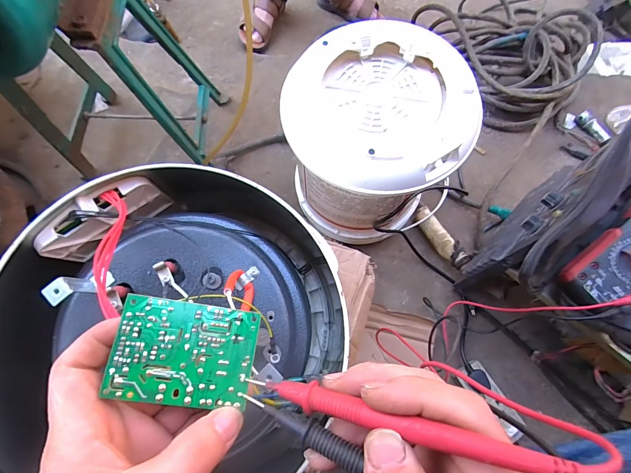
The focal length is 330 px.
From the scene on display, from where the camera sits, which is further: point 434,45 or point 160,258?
point 434,45

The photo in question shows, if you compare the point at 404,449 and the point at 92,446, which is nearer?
the point at 404,449

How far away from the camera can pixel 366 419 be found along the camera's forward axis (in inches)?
5.74

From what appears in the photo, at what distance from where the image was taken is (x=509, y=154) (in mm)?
769

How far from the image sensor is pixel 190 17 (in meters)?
1.044

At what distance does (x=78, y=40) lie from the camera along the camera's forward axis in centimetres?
38.8

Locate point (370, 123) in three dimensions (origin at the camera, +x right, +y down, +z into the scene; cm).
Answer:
(7.4, -15.1, 44.5)

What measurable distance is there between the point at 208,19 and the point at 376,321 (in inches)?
41.32

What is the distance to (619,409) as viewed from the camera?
577mm

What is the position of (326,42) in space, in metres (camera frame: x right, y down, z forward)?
(0.014, -0.261, 0.445)

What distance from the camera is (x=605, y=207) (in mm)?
403

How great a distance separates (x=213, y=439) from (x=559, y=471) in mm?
145

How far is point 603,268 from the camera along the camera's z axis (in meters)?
0.404

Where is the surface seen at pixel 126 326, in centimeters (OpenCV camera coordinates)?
(-10.4, 4.9, 18.3)

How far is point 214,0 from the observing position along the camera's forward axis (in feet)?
3.565

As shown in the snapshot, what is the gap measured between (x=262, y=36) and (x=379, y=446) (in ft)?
3.600

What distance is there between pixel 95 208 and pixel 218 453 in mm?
216

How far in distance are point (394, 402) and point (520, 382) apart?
24.32 inches

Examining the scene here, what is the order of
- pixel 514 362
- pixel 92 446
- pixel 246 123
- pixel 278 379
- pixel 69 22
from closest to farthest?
pixel 92 446
pixel 278 379
pixel 69 22
pixel 514 362
pixel 246 123

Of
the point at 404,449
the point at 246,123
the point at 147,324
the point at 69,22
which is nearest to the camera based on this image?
the point at 404,449

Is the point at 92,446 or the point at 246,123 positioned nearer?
the point at 92,446

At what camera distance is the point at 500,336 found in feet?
2.071

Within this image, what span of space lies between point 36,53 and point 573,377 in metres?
0.902
